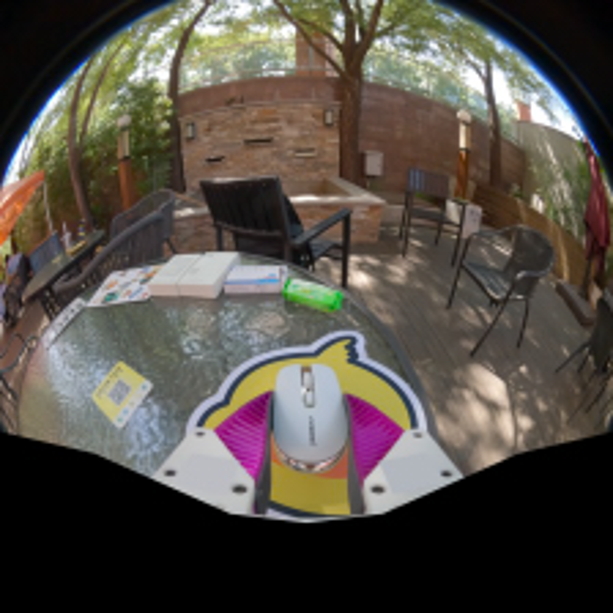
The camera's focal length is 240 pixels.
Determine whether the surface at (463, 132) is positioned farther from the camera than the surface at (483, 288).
Yes
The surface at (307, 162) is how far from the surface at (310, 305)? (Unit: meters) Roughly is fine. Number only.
3.8
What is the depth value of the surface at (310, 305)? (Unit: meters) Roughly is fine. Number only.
0.4
